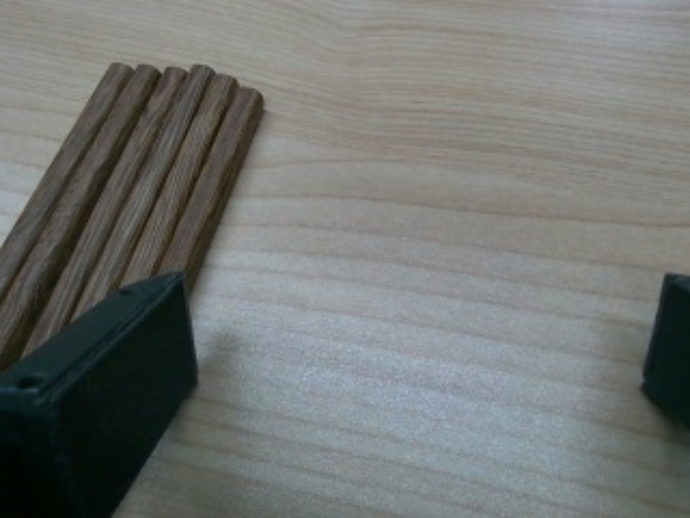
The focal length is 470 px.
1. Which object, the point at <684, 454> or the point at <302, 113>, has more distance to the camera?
The point at <302, 113>
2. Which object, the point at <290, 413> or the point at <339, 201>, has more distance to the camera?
The point at <339, 201>
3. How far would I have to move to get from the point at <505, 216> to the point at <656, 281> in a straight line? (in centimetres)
3.6 centimeters
